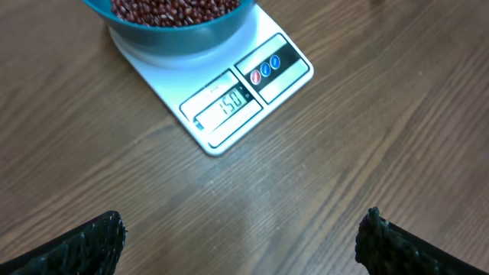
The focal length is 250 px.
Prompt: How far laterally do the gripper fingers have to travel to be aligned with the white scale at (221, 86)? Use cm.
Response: left by 2.4 centimetres

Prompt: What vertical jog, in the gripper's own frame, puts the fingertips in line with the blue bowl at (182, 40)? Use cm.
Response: up by 5.6 centimetres

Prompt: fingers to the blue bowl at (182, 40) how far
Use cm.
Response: around 15.5 centimetres

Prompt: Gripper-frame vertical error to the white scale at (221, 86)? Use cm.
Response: up by 0.8 centimetres

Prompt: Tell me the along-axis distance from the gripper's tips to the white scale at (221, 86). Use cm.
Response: around 18.1 centimetres

